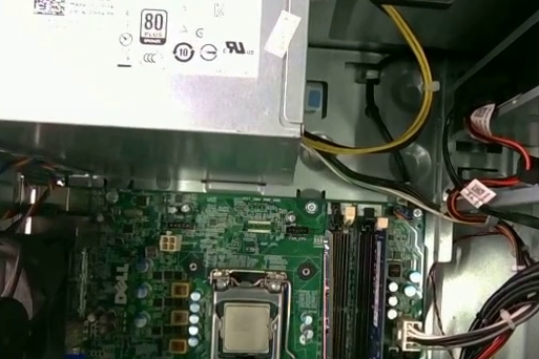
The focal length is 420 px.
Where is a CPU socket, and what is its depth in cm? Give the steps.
Pixel: (249, 297)
Edge pixels: (212, 323), (282, 323)
Apparent size = 282 - 212 = 70 px
True size: about 4.5 cm
Distance = focal length * true size / apparent size = 420 * 4.5 / 70 = 27.0 cm
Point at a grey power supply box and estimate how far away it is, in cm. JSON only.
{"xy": [144, 71], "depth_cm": 13.7}
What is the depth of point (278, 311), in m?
0.27
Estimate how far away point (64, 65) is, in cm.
13.6
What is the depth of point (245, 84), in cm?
13.9
